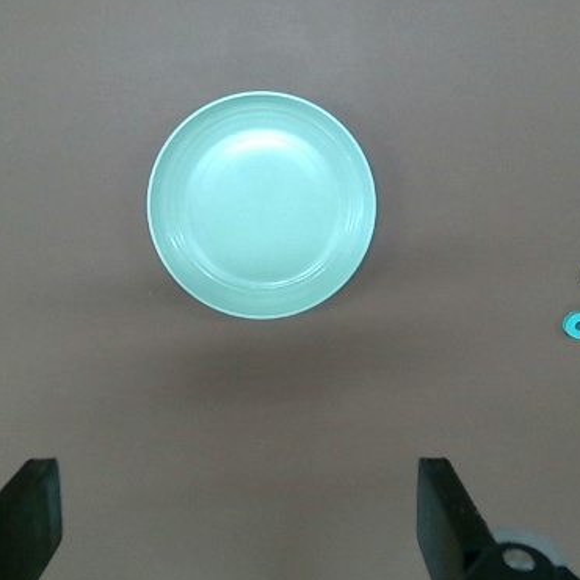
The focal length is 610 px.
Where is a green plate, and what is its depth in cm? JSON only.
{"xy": [262, 206], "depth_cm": 54.4}
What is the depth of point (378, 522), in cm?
60.2
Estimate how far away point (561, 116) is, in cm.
53.9
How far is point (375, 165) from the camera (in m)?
0.55
